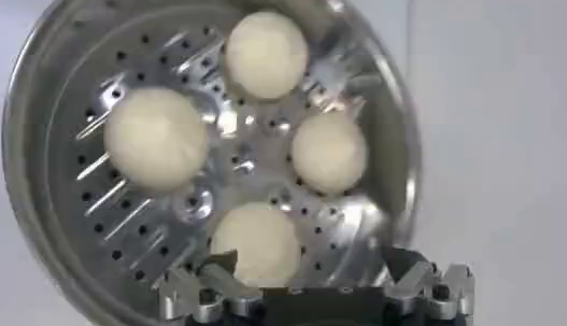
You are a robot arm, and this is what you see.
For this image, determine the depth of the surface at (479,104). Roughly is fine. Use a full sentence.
The depth of the surface at (479,104) is 0.46 metres.
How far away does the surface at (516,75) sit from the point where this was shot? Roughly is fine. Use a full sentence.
The surface at (516,75) is at a depth of 0.43 metres.
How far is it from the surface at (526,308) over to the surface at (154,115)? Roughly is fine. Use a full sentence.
The surface at (154,115) lies at a distance from the surface at (526,308) of about 0.43 metres.
